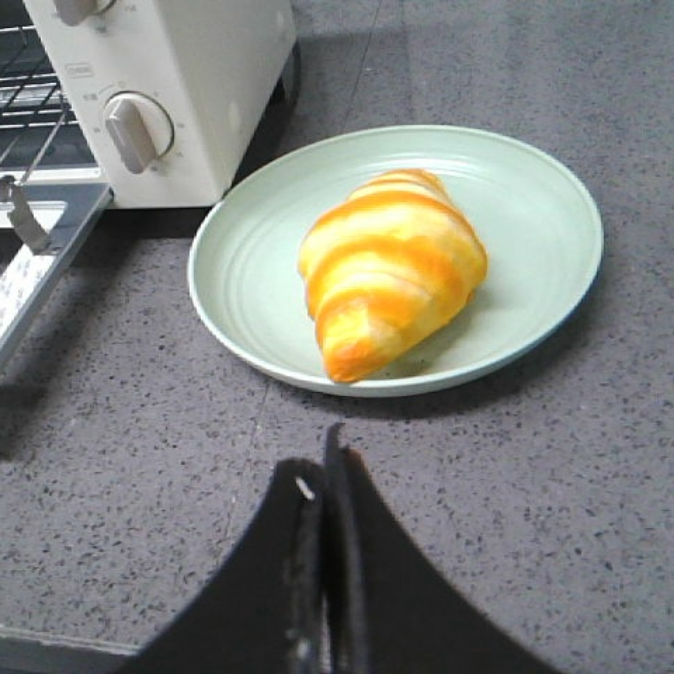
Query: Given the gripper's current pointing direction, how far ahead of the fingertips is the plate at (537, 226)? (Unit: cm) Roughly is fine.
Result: 24 centimetres along the approach axis.
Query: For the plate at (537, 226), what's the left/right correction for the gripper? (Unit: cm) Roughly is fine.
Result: 11 centimetres to the right.
